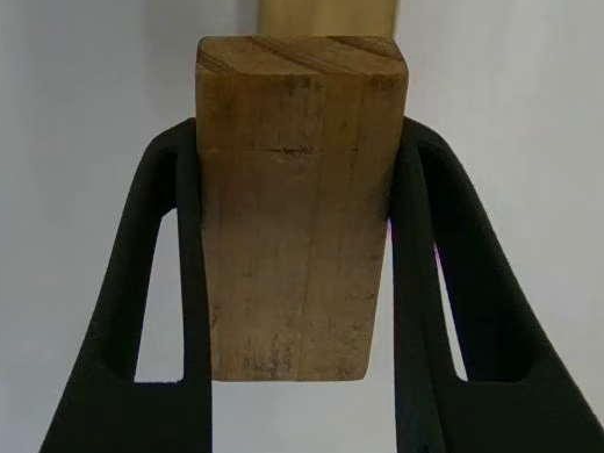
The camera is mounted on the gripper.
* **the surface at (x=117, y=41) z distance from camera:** 214 millimeters
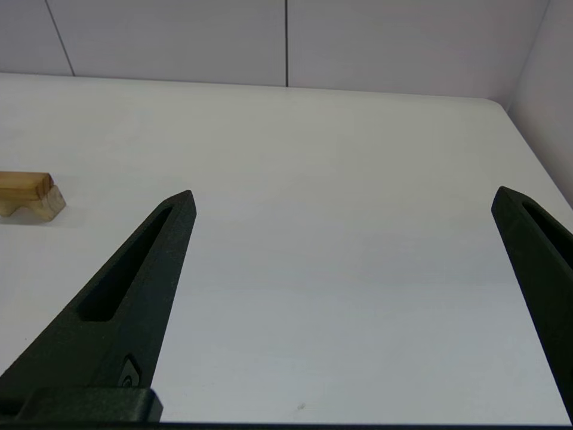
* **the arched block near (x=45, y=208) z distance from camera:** 399 millimeters
